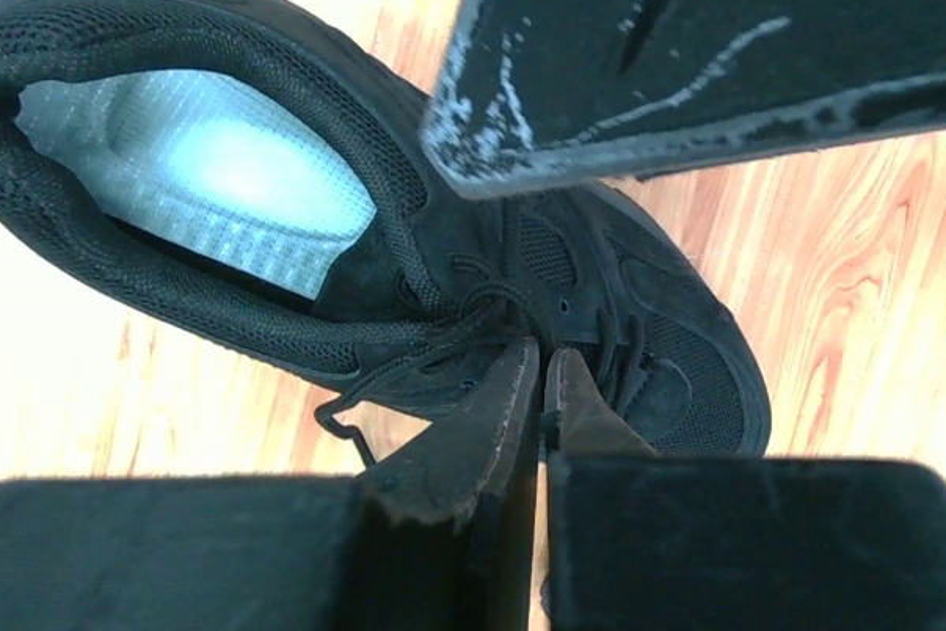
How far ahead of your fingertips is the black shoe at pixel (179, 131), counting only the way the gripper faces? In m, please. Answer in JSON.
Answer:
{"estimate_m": 0.057}
